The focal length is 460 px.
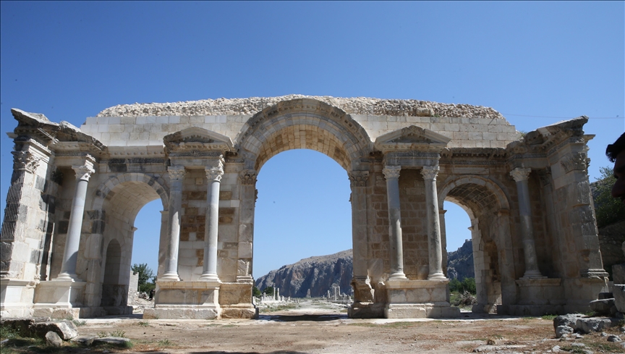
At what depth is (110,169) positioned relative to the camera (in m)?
16.3

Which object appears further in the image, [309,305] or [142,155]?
[309,305]

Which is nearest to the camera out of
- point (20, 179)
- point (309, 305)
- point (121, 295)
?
point (20, 179)

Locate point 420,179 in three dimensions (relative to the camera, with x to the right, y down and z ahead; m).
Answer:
(3.83, 0.10, 16.16)

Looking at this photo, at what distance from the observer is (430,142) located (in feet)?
50.9

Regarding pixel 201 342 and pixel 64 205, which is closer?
pixel 201 342

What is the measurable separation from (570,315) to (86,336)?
898 cm

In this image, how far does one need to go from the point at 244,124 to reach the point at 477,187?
9039 millimetres

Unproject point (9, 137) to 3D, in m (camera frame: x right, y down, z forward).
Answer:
(-9.52, -1.25, 14.33)

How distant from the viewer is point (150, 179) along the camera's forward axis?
16.2 meters

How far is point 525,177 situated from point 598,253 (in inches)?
129

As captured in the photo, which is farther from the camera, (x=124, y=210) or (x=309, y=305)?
(x=309, y=305)

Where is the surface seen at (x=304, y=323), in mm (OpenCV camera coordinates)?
(-208, 4027, 12500)

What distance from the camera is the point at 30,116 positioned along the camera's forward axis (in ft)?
47.0

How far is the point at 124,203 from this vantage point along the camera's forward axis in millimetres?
17969

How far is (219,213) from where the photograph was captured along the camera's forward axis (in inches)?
619

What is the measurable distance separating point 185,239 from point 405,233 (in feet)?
24.7

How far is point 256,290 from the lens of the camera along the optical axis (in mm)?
48938

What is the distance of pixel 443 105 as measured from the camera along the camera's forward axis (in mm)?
17922

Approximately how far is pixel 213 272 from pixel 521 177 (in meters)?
11.0

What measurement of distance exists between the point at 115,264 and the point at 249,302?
651 centimetres

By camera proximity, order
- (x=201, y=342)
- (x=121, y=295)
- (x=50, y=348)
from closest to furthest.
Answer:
(x=50, y=348)
(x=201, y=342)
(x=121, y=295)

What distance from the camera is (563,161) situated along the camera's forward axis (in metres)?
15.2
